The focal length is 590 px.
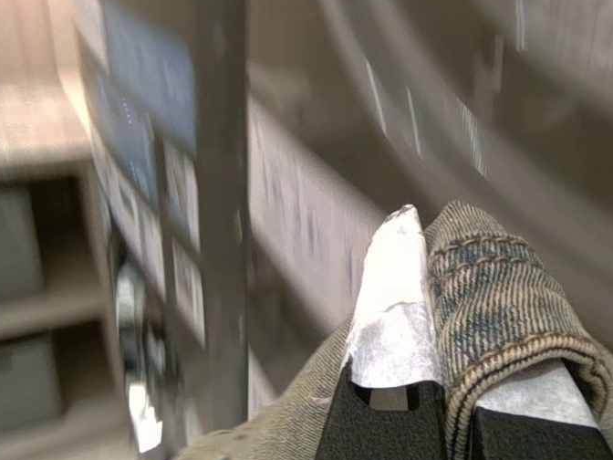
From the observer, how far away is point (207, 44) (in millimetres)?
537

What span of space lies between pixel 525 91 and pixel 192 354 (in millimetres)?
651

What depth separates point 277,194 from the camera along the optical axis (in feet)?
1.354

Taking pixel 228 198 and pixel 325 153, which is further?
pixel 228 198

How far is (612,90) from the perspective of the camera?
0.195 metres

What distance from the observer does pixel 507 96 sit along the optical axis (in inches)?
9.14

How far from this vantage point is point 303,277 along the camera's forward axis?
400mm

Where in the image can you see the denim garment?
(501, 309)

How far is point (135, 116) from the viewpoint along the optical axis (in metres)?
0.746

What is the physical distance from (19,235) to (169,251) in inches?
29.99

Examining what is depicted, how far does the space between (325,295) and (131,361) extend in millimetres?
955

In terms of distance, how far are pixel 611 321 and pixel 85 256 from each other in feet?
5.128

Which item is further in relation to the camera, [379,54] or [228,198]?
[228,198]

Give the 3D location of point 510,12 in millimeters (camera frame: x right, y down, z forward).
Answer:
(80, -86, 228)

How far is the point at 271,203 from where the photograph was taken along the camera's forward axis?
1.395 feet

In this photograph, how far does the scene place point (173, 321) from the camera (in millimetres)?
841

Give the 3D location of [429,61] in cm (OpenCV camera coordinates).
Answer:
(5.4, -7.5, 26.3)

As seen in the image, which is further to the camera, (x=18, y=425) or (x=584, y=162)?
(x=18, y=425)
